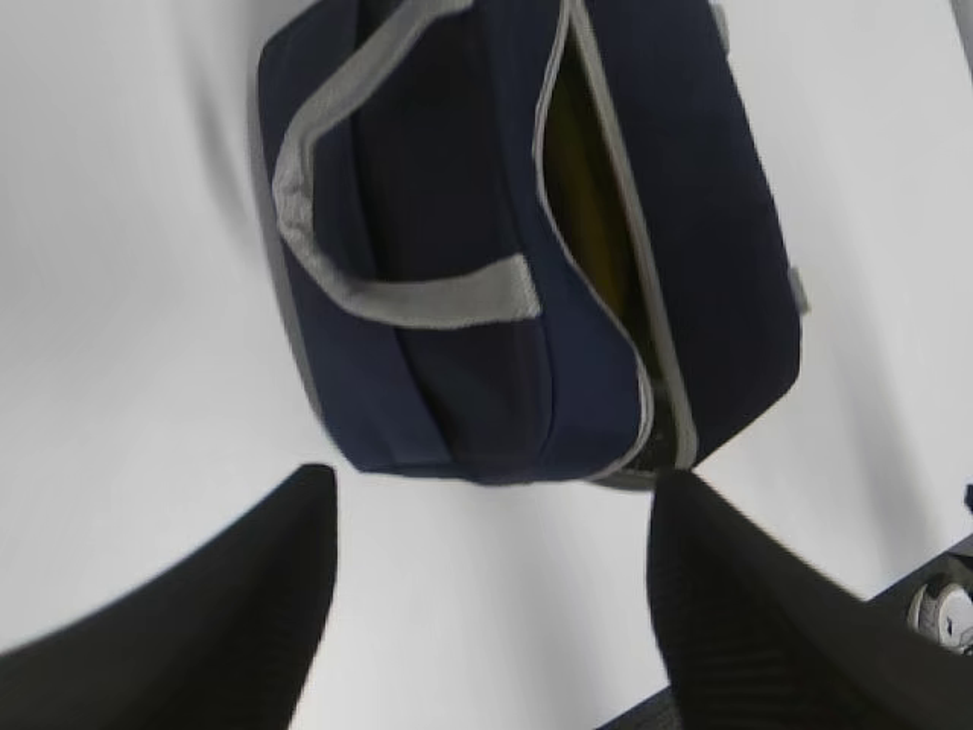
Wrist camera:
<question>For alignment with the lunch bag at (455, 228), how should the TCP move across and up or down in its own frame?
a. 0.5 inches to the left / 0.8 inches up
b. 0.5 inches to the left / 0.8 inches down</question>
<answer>a.</answer>
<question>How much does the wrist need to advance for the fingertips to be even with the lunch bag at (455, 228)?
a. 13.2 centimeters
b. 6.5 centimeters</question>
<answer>a.</answer>
